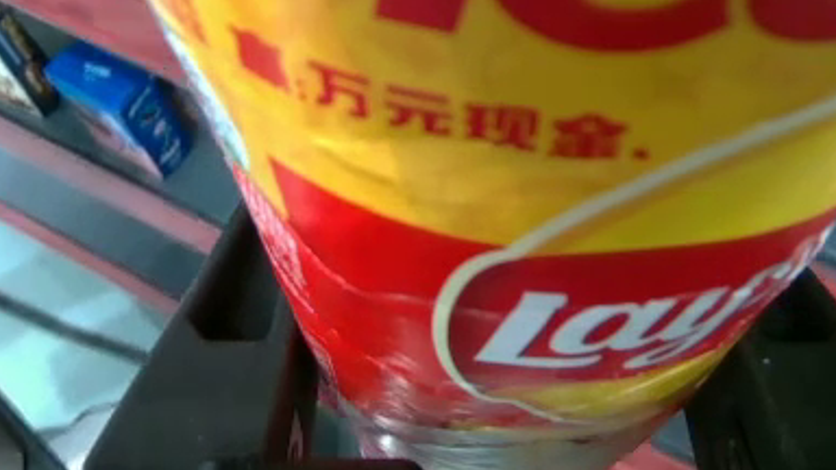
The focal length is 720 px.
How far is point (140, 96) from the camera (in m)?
0.661
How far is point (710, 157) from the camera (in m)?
0.048
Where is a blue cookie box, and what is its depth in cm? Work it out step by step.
Pixel: (120, 96)
Edge pixels: (53, 60), (187, 149)
Span in the image = sqrt((187 - 53)^2 + (149 - 60)^2) = 161 px
Physical span: about 14.8 cm
Depth = focal length * physical span / span in the image = 720 * 14.8 / 161 = 66.2 cm
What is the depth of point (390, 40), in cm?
4.2
